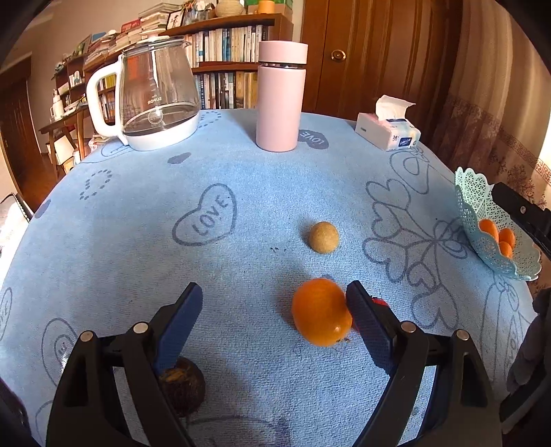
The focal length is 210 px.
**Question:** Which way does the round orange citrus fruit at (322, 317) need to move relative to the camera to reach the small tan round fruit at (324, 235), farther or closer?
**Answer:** farther

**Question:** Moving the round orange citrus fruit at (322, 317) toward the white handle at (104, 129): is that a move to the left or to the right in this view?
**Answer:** left

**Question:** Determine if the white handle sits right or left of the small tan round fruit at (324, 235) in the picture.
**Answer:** left

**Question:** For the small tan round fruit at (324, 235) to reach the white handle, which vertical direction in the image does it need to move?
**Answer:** up

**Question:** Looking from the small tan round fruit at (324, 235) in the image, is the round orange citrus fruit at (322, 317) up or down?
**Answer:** down

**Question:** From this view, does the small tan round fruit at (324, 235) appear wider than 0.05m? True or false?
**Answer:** false

